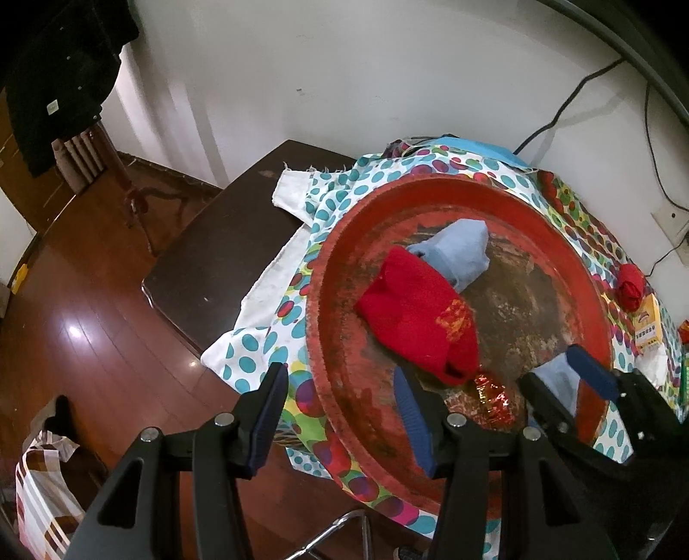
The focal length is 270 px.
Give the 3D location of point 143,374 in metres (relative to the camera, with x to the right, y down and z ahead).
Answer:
(-0.721, 0.287, 0.739)

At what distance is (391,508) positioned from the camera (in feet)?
0.496

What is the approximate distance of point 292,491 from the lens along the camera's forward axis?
0.627m

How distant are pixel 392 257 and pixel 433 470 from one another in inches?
5.87

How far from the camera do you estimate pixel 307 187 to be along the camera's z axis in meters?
0.478

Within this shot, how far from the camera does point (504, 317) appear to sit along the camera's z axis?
22.1 cm

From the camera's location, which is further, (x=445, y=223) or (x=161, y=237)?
(x=161, y=237)

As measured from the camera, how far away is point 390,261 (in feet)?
0.620

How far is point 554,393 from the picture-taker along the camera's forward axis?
15.6 centimetres

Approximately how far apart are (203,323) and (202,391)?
1.699 feet

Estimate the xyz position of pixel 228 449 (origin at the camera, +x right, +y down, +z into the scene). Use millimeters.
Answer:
(-33, 45, 64)

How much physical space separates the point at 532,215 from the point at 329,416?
1.009 ft

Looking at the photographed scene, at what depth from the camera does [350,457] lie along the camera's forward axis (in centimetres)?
16.8

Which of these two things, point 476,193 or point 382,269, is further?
point 476,193

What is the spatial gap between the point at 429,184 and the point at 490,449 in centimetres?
25.7

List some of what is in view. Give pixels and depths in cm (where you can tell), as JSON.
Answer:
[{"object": "dark table", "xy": [224, 246], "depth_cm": 42.3}, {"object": "polka-dot cloth", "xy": [331, 194], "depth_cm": 44.1}, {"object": "worn round red tray", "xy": [340, 241], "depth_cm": 21.0}, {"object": "rolled red sock", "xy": [631, 287]}, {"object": "yellow box", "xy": [648, 328]}, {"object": "rolled light blue sock", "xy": [460, 250], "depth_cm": 20.4}]

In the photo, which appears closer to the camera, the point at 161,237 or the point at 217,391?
the point at 217,391

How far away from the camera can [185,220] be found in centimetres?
101.2
